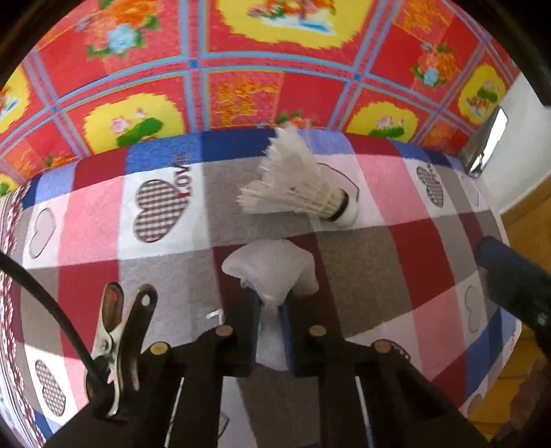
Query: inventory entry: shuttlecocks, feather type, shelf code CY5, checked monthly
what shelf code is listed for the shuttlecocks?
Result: shelf code CY5
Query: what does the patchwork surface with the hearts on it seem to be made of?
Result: it seems to be made of fabric.
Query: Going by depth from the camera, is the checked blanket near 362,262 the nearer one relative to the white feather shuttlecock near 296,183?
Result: No.
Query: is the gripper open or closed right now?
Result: it looks at least partly open, with a gap between its two black fingers.
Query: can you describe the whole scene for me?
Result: a black gripper reaches over a patchwork cloth with hearts and blocks of red, pink, grey, white and blue, and a bright red and yellow floral fabric lies along the top. a white shuttlecock and a crumpled white item sit near the middle. there's also a shiny metal object with dark loops on the left, next to a black cable.
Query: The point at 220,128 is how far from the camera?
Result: Roughly 18.9 cm from the viewpoint.
